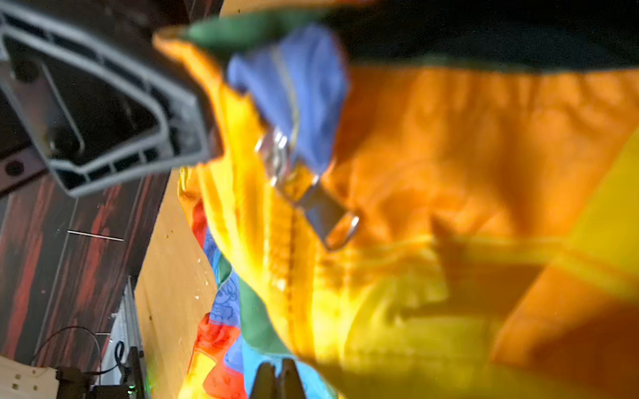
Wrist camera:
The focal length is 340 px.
Q1. Please compute the straight-line distance between pixel (278,390) and pixel (42,361). [centimeters] Round it.
A1. 93

Q2. What's the depth of pixel (30,308) in this frame? [centimeters] Round it.
A2. 65

Q3. When you look at this photo, can you tell me which of the two, pixel (278,390) or pixel (163,376), is positioned farther away from the camera that took it?
A3. pixel (163,376)

Q4. Distance between pixel (77,396) and pixel (64,181) please
[centimeters] Round it.
A4. 50

Q5. From where this photo was taken, how far away is pixel (42,361)? [centimeters] Round it.
A5. 70

